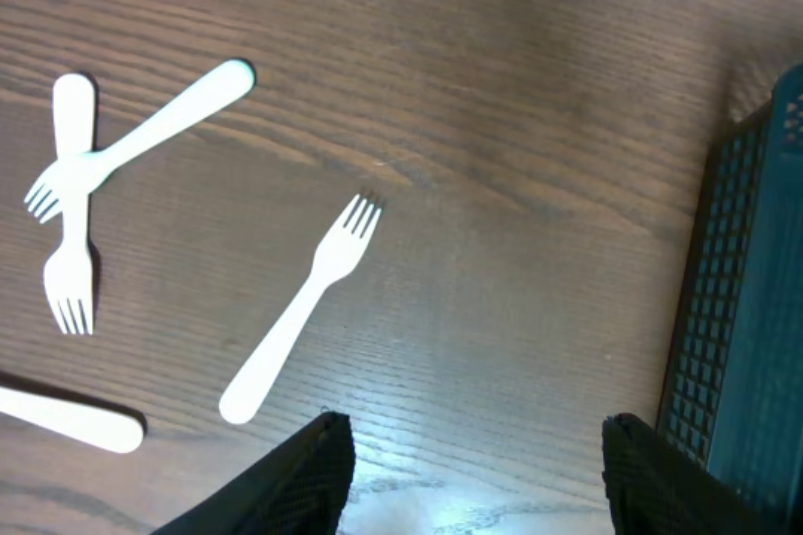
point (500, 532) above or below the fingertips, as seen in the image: Below
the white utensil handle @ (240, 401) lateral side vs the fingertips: Left
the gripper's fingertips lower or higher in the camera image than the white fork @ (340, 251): Lower
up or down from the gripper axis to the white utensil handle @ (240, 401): Down
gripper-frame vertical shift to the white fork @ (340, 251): Down: 5.2 centimeters
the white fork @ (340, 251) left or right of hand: Left
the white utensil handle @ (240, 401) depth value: 30.1 centimeters
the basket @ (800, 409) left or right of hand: Right
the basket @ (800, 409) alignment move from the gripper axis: Right: 21.9 centimeters / down: 15.2 centimeters
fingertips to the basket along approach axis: 17.5 centimeters
